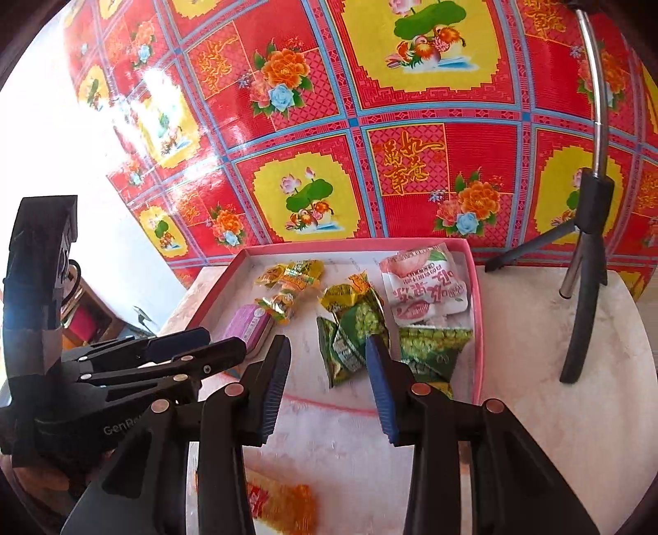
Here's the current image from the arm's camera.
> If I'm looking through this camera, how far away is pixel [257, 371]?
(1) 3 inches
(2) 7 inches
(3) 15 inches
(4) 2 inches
(1)
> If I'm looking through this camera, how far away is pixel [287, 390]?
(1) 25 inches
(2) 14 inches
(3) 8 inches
(3)
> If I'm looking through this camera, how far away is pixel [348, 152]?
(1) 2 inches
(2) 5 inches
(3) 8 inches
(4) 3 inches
(3)
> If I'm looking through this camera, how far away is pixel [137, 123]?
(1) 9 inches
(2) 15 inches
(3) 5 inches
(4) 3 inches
(1)
